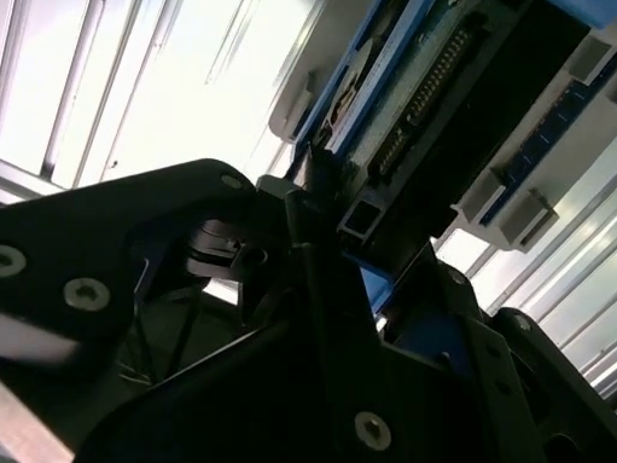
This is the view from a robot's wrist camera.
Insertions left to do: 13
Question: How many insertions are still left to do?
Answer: 13 insertions

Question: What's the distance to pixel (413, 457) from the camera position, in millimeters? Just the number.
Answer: 69

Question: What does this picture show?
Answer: A black mechanical gripper reaches toward a blue and grey piece of hardware with a slotted connector, set against bright ribbed metal.

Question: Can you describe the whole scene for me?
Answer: Dark gripper parts with round metal screws fill the lower part of the view, close to a blue and grey assembly that has a long black connector. Behind it are bright, silvery surfaces with parallel ridges. The view is tilted, and the gripper is mostly in shadow.

